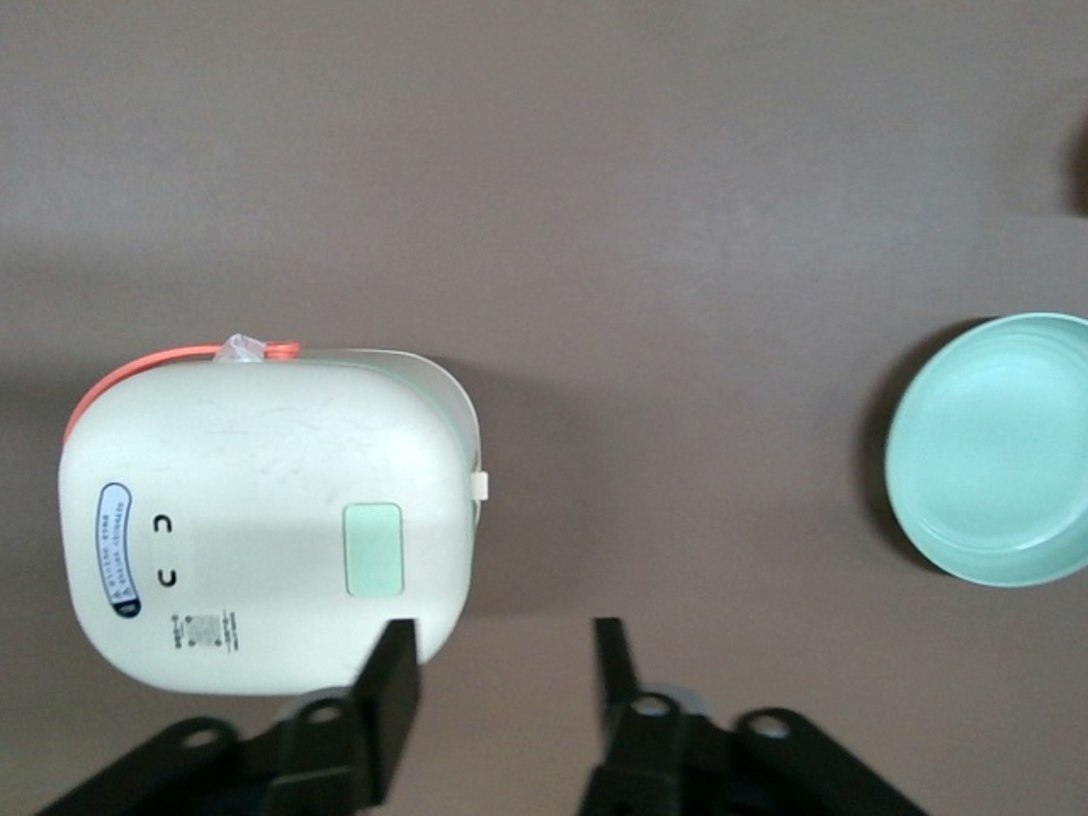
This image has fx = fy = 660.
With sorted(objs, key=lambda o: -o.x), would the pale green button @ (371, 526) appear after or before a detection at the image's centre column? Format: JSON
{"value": "after"}

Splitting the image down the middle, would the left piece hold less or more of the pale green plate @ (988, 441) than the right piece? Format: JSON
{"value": "less"}

